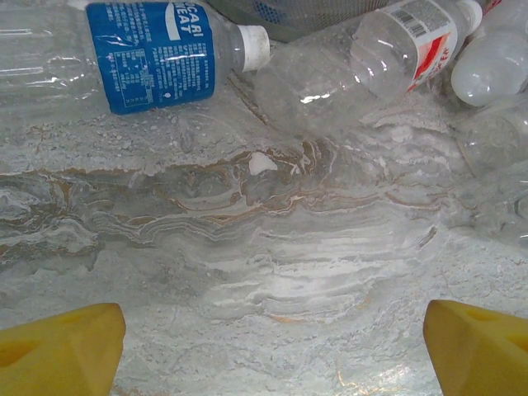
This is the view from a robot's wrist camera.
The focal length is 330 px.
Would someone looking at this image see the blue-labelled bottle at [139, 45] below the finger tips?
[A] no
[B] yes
A
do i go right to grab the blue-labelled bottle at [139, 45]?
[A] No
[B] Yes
A
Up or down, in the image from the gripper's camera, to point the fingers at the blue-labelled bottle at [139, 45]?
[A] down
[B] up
B
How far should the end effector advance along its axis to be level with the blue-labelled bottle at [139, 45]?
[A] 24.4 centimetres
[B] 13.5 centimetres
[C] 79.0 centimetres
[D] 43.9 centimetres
B
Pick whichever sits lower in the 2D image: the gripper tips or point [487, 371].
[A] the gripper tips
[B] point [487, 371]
B
